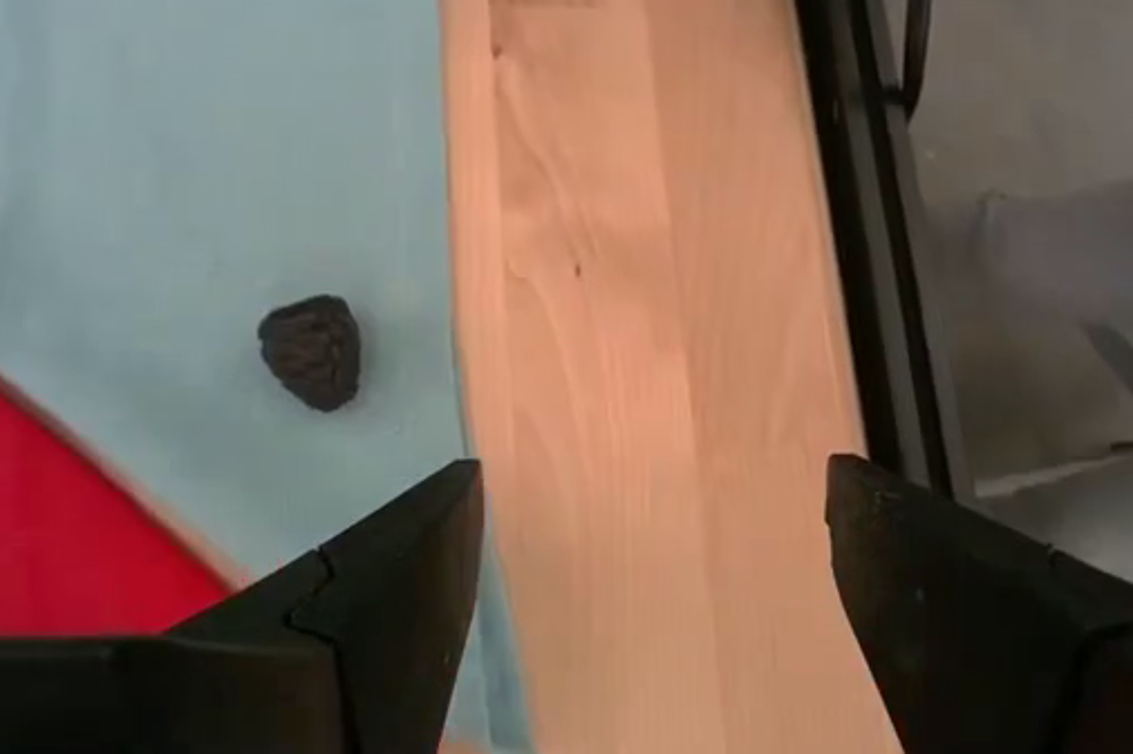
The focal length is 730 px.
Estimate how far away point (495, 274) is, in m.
0.190
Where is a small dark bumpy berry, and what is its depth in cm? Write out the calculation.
Location: (307, 332)
Endpoints: (297, 302), (333, 411)
Size in the image = sqrt((333 - 297)^2 + (411 - 302)^2) = 115 px
True size: about 2.6 cm
Distance from the camera = focal length * true size / size in the image = 730 * 2.6 / 115 = 16.5 cm
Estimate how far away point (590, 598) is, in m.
0.177
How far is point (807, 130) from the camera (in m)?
0.214
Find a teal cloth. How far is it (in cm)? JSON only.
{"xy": [148, 126], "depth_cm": 18.2}
